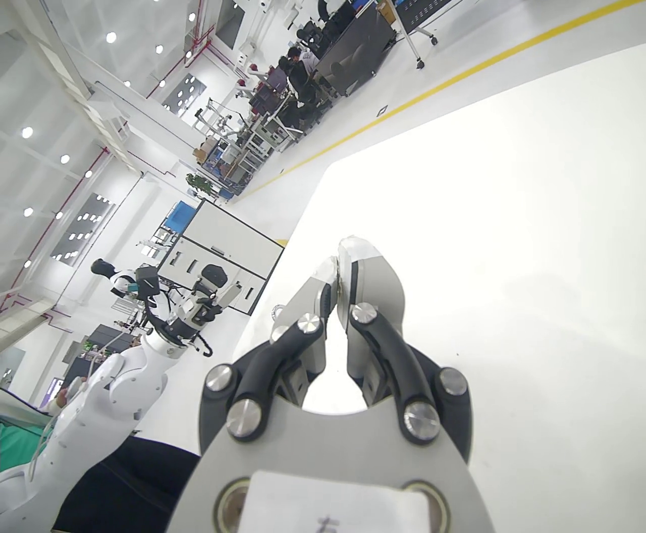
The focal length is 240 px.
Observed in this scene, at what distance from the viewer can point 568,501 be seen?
123mm

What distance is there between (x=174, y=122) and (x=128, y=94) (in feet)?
2.720

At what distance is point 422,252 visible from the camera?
0.299m

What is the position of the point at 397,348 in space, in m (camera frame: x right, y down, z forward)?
(0.022, 0.029, 0.078)

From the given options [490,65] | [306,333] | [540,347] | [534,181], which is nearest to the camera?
[306,333]

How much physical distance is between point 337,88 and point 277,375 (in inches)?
186.76

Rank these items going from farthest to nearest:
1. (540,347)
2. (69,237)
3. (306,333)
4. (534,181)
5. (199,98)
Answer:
(199,98), (69,237), (534,181), (540,347), (306,333)

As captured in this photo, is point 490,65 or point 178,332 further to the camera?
point 490,65

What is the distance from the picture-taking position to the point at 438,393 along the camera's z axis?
0.223 feet

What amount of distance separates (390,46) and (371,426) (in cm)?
483.3

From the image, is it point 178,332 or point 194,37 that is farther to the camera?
point 194,37

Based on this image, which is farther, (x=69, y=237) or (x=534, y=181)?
(x=69, y=237)

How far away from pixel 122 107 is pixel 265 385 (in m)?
6.046

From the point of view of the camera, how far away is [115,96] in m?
3.840

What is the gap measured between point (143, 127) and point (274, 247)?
423.3 cm

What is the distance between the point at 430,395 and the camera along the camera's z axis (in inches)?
2.59

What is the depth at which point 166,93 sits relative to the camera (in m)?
5.223

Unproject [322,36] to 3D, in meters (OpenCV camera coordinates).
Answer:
(-0.099, -3.286, 3.454)

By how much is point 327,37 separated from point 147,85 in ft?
13.975

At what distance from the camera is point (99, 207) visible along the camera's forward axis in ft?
16.641

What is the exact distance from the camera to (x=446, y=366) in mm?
217

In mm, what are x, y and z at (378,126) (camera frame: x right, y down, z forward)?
(483, -1258, 2316)

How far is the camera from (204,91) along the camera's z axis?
5.629 meters
